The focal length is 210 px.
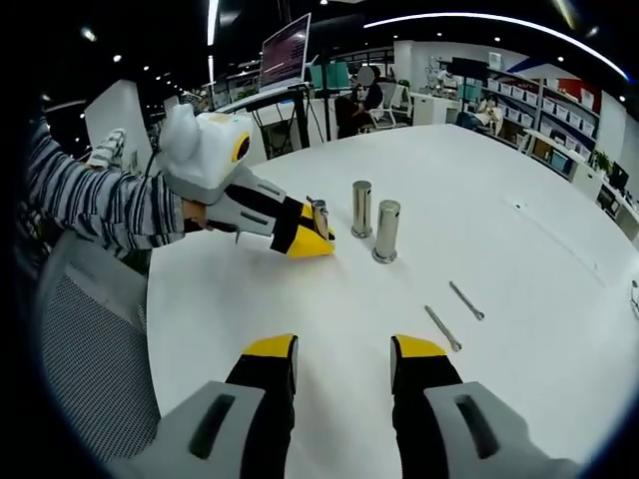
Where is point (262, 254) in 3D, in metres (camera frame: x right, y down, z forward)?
(-0.083, 0.013, 0.240)

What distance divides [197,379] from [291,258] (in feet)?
0.536

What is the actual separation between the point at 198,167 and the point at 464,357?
25.8 cm

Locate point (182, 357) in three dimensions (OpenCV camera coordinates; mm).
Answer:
(-146, 110, 144)

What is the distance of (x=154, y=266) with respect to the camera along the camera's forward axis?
239mm

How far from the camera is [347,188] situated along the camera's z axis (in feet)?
1.101

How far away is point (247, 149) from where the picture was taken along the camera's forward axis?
0.163 meters

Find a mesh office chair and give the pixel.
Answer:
[91,330]

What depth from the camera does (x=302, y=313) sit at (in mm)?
180

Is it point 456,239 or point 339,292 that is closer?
point 339,292

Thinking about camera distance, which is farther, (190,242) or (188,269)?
(190,242)

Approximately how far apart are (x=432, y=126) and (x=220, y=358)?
0.962m

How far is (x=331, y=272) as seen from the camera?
212 mm

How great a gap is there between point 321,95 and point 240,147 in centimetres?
184.4

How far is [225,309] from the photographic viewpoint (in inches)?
7.33

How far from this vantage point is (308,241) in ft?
0.646

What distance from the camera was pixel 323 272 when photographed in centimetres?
21.3

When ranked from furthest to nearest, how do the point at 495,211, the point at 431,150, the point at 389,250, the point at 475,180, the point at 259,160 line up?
the point at 259,160 > the point at 431,150 > the point at 475,180 > the point at 495,211 > the point at 389,250
